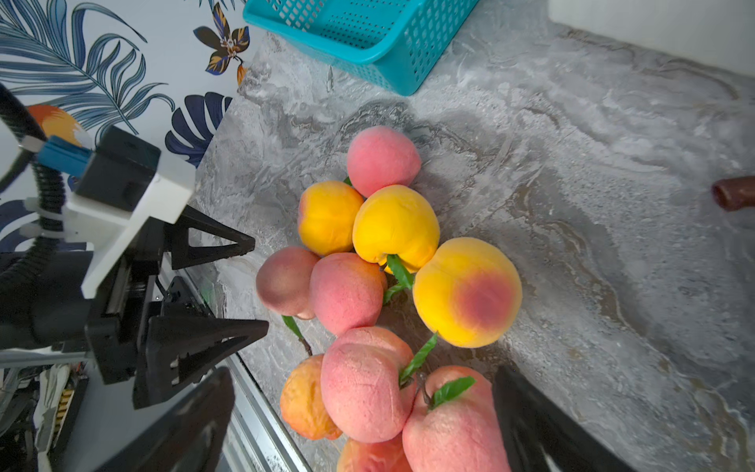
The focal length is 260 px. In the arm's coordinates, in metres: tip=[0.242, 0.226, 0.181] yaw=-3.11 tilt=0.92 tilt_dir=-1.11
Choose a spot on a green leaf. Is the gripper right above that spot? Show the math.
Green leaf: pixel (423, 353)
Spot straight below the gripper: (458, 353)
Error right in the image ≈ -0.014 m
Error up in the image ≈ 0.002 m
Image right, in the arm's axes = (cos(yaw), sin(yaw)) = (cos(-3.11), sin(-3.11)) = (-1.000, -0.032)
Image up, in the arm's axes = (-sin(yaw), cos(yaw)) = (0.032, -1.000)
Move = error right × image right + error up × image up = -0.014 × (-1.000, -0.032) + 0.002 × (0.032, -1.000) = (0.014, -0.002) m
Goal = tip + move = (0.242, 0.226) + (0.014, -0.002) = (0.256, 0.224) m
Distance to move = √(0.014² + (-0.002)²) = 0.014 m
Lined up (within 0.02 m)? 0.014 < 0.02, so yes
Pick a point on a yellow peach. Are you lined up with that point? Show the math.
Yellow peach: pixel (468, 284)
Spot straight below the gripper: (458, 353)
Error right in the image ≈ 0.024 m
Error up in the image ≈ 0.046 m
Image right, in the arm's axes = (cos(yaw), sin(yaw)) = (cos(-3.11), sin(-3.11)) = (-1.000, -0.032)
Image up, in the arm's axes = (-sin(yaw), cos(yaw)) = (0.032, -1.000)
Move = error right × image right + error up × image up = 0.024 × (-1.000, -0.032) + 0.046 × (0.032, -1.000) = (-0.023, -0.047) m
Goal = tip + move = (0.242, 0.226) + (-0.023, -0.047) = (0.219, 0.179) m
Distance to move = √((-0.023)² + (-0.047)²) = 0.052 m
Lined up (within 0.02 m)? 0.052 ≥ 0.02, so no
